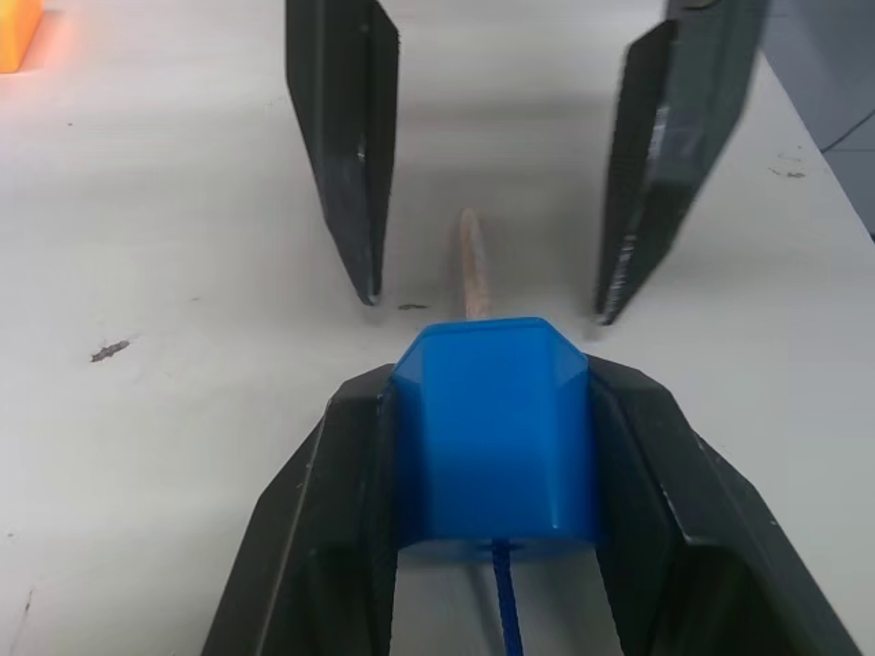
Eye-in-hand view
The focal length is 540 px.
> Would you say the blue block located at column 496, row 458 is narrower than 1 cm? True or false?
False
> Compared to the orange block located at column 22, row 26, does the blue block located at column 496, row 458 lie to the left or the right in this wrist-camera image?
right
> Against the orange block located at column 22, row 26, is the blue block located at column 496, row 458 nearer to or farther from the camera? Reply closer or farther.
closer
> Tell me whether the orange block located at column 22, row 26 needs to go down or up in the image to reach the blue block located at column 496, row 458.
down
